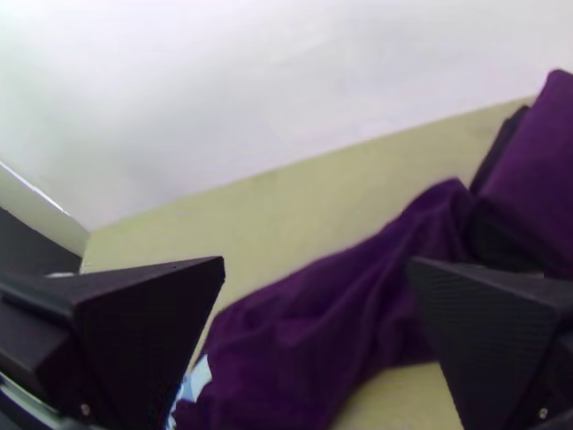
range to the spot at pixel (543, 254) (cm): 14.8
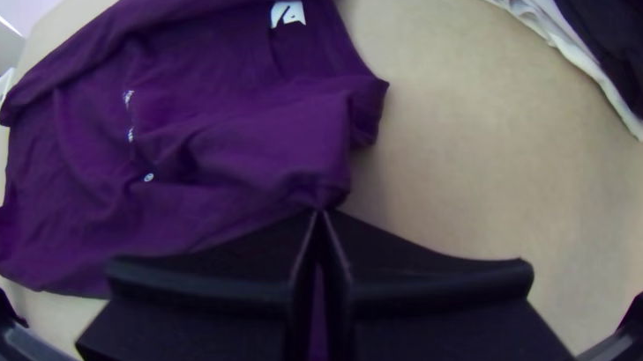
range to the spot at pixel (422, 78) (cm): 20.1
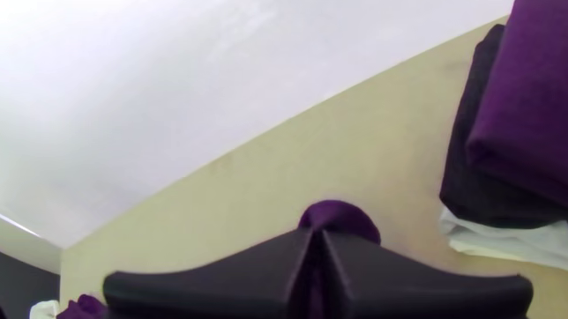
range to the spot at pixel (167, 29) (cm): 36.6
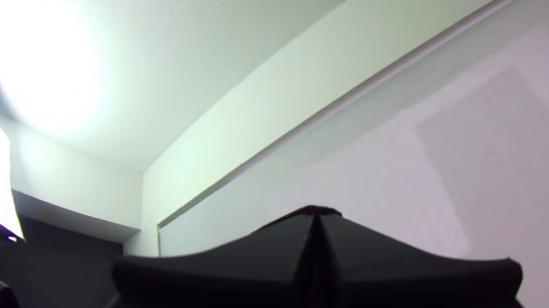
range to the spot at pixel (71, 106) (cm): 118.5
